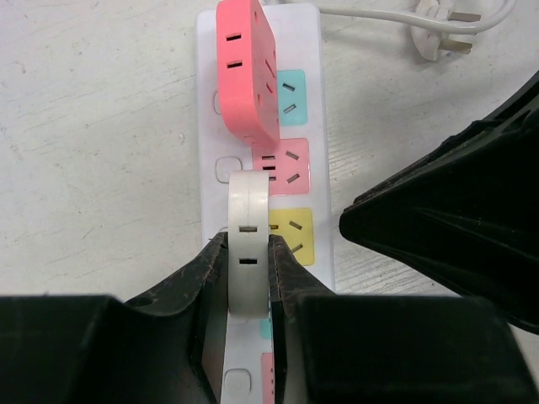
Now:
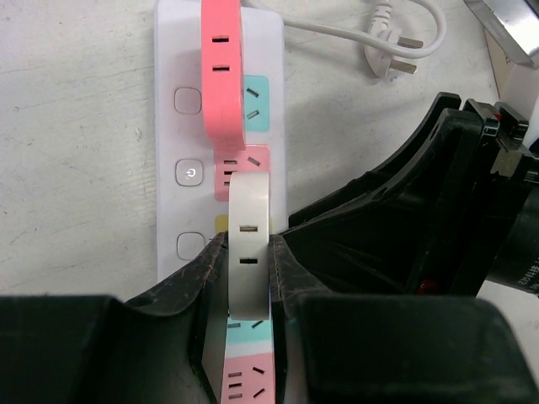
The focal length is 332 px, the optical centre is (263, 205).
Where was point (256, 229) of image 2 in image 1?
moved
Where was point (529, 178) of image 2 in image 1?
out of view
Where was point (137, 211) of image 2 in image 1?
[182, 209]
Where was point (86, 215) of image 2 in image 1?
[140, 213]
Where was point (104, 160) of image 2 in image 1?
[154, 163]
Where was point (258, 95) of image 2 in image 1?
[294, 89]
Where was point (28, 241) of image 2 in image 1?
[95, 236]
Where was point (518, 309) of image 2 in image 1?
out of view
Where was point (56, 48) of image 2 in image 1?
[115, 70]
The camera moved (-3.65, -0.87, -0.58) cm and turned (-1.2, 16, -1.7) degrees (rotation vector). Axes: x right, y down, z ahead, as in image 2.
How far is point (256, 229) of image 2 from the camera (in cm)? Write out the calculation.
Match in image 1: it moved, so can't triangulate
Estimated depth ≈ 13.2 cm
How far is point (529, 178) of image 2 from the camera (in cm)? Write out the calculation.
Match in image 1: out of view, so can't triangulate
Estimated depth ≈ 11.1 cm
